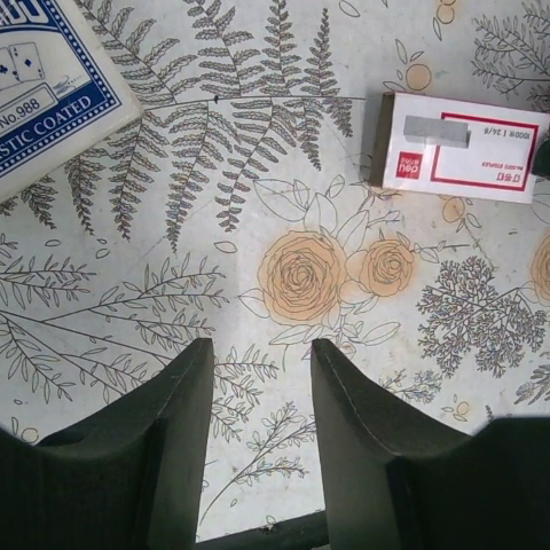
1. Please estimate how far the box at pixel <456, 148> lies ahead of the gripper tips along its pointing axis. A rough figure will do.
9 centimetres
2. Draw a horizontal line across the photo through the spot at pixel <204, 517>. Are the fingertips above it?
yes
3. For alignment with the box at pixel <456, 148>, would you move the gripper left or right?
right
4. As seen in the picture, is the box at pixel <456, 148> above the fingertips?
yes
